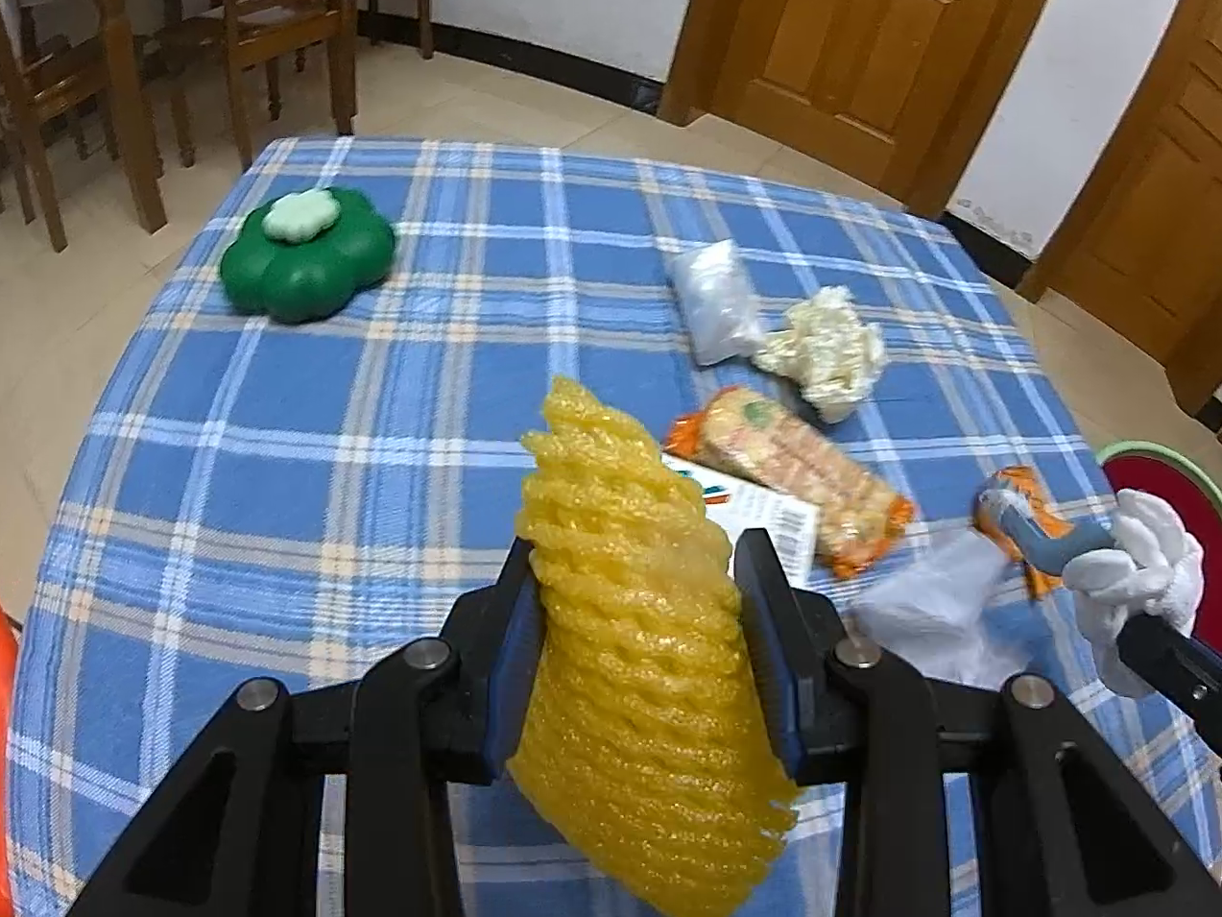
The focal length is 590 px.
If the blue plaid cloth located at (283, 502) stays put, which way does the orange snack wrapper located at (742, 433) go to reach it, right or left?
Left.

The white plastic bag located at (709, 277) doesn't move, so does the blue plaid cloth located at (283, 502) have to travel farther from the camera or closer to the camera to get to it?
Farther.

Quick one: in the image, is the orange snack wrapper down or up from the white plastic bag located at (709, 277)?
Down.

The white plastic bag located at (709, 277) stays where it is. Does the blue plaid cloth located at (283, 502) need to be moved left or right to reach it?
Right.

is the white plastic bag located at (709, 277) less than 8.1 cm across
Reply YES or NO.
YES.

